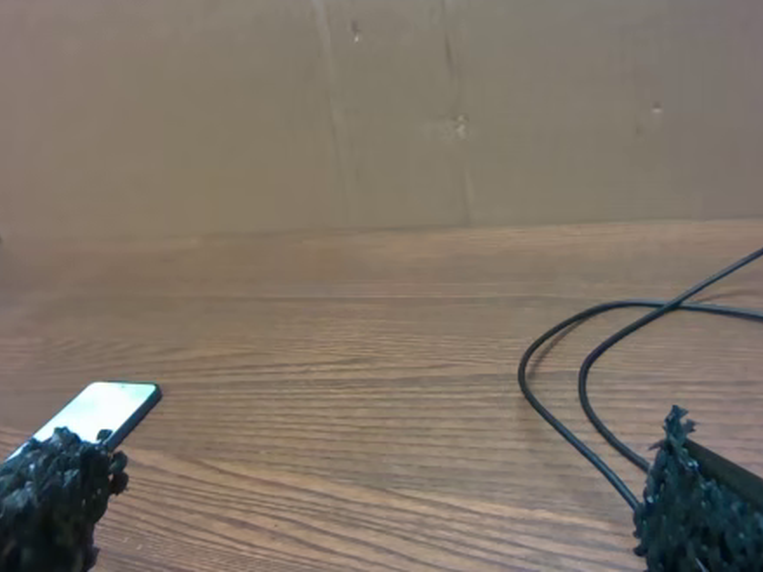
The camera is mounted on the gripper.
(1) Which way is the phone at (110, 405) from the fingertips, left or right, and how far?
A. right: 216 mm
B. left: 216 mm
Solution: B. left: 216 mm
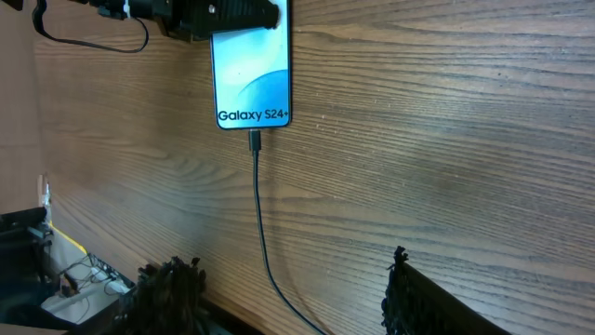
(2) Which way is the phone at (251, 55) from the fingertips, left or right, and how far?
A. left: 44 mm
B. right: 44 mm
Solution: A. left: 44 mm
